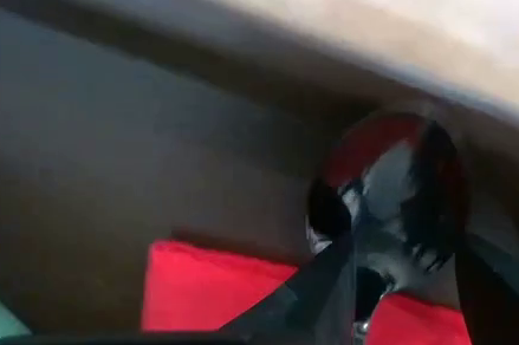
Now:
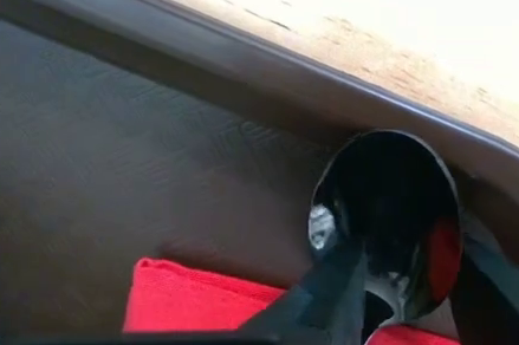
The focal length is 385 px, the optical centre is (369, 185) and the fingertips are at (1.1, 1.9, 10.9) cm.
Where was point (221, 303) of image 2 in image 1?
[234, 284]
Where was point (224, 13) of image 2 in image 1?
out of view
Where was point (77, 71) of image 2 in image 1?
[84, 62]
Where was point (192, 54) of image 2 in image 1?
[194, 38]
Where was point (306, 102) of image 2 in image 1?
[310, 79]
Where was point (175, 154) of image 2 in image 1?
[181, 139]
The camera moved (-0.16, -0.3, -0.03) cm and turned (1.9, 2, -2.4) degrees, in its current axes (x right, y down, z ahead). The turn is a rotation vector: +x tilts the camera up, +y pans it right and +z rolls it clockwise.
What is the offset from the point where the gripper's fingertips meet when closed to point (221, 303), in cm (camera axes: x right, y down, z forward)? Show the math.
Same point in image 1: (234, 284)
Lens distortion: small
Without the rotation = (234, 284) rotated by (-1.9, -2, 2.4) degrees = (213, 293)
Shift in y = 293 − 303 = -10 px
Pixels from centre = 293 − 185 = 108 px
Depth = (focal length × move down − pixels from centre × move ahead) ÷ shift = (385 × (-0.3) − 108 × (-0.03)) ÷ (-10) = (-115.5 − (-3.24)) ÷ (-10) = -112.26 ÷ (-10) = 11.2 cm
Right of the camera = (x − centre x) × depth ÷ focal length = (221 − 369) × 11.2 ÷ 385 = -4.3 cm
Down from the camera = (y − centre y) × depth ÷ focal length = (303 − 185) × 11.2 ÷ 385 = 3.4 cm
Offset = (right, down, depth) − fingertips = (-4.3, 3.4, 11.2) − (1.1, 1.9, 10.9) = (-5.4, 1.5, 0.3) cm
Between the fingers? no
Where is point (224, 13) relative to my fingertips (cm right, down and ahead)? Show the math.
Same point in image 1: out of view, so can't triangulate
Estimated depth ≈ 9.9 cm
Right of the camera = (x − centre x) × depth ÷ focal length = (224 − 369) × 9.9 ÷ 385 = -3.7 cm
Down from the camera = (y − centre y) × depth ÷ focal length = (13 − 185) × 9.9 ÷ 385 = -4.4 cm
Offset = (right, down, depth) − fingertips = (-3.7, -4.4, 9.9) − (1.1, 1.9, 10.9) = (-4.8, -6.3, -1.0) cm
Between the fingers? no
